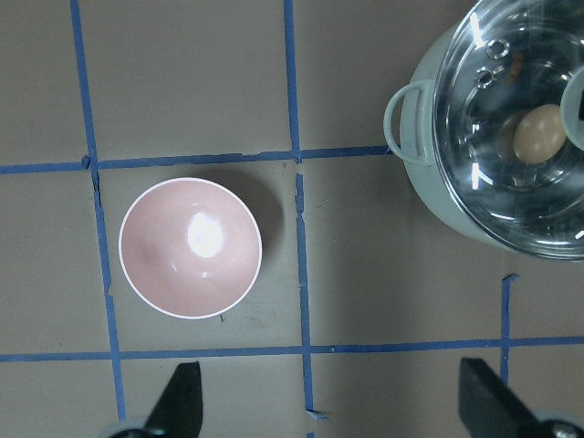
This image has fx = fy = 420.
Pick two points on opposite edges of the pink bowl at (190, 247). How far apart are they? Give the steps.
True span ≈ 14.8 cm
Edges: (190, 178), (190, 318)
Apparent span = 318 - 178 = 140 px
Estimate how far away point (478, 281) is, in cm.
50.1
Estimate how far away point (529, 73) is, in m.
0.42
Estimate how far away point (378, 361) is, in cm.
52.0
